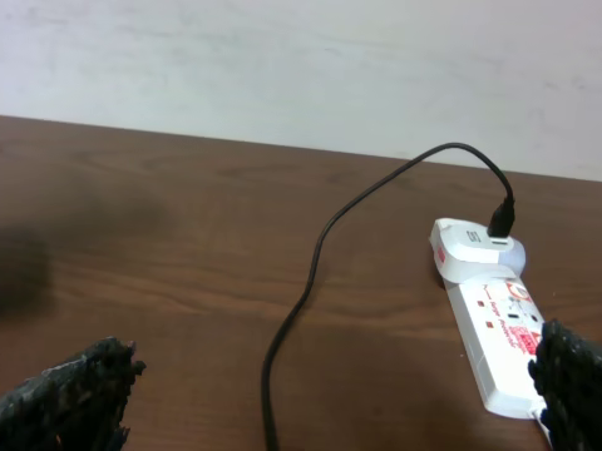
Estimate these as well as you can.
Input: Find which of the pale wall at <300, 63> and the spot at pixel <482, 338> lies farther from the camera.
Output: pale wall at <300, 63>
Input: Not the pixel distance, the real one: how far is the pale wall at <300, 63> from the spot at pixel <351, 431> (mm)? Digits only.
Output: 443
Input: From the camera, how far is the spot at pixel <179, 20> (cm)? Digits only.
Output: 51.9
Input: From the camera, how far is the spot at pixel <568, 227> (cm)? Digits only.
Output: 46.9
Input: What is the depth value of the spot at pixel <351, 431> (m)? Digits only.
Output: 0.246
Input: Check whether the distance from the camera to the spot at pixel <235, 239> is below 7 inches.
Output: Nope.
